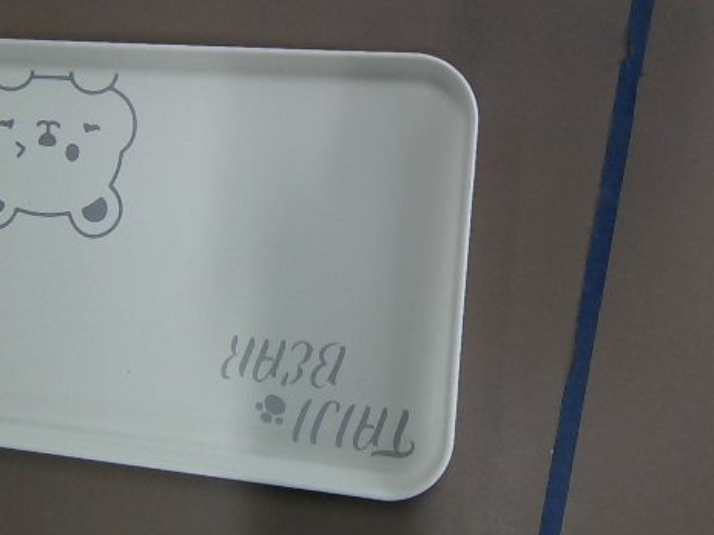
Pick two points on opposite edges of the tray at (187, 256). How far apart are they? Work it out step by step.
Actual size ≈ 22.4 cm
Edges: (172, 469), (201, 46)
Size in pixels = sqrt((201 - 172)^2 + (469 - 46)^2) = 424 px
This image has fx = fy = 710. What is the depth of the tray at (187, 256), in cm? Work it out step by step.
Depth = focal length * actual size / size in pixels = 710 * 22.4 / 424 = 37.5 cm
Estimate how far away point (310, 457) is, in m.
0.370
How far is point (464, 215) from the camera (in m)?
0.354
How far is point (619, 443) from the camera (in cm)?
34.8
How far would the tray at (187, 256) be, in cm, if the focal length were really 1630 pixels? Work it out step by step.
Depth = focal length * actual size / size in pixels = 1630 * 22.4 / 424 = 86.1 cm
